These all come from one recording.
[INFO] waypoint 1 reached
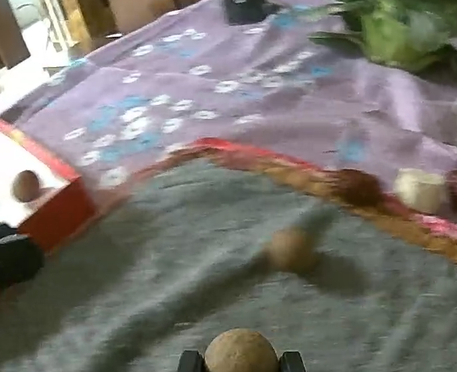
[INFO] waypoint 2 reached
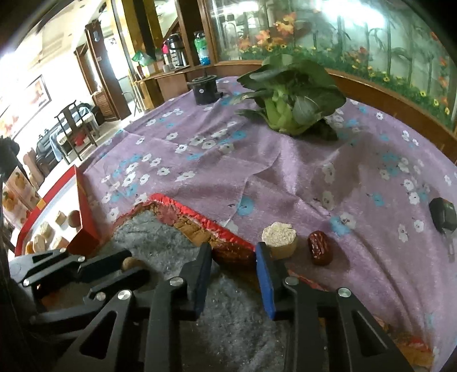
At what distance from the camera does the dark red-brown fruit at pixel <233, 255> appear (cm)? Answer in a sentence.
The camera sees the dark red-brown fruit at pixel <233, 255> at a depth of 11.5 cm.
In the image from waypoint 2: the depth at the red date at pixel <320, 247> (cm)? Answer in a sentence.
The red date at pixel <320, 247> lies at roughly 11.4 cm from the camera.
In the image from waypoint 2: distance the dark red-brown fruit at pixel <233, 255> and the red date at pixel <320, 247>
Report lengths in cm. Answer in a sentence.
The vector from the dark red-brown fruit at pixel <233, 255> to the red date at pixel <320, 247> has a length of 6.4 cm.
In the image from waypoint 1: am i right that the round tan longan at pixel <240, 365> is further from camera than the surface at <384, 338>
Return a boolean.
False
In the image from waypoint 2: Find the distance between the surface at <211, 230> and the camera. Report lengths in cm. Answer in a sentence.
The camera sees the surface at <211, 230> at a depth of 14.3 cm.
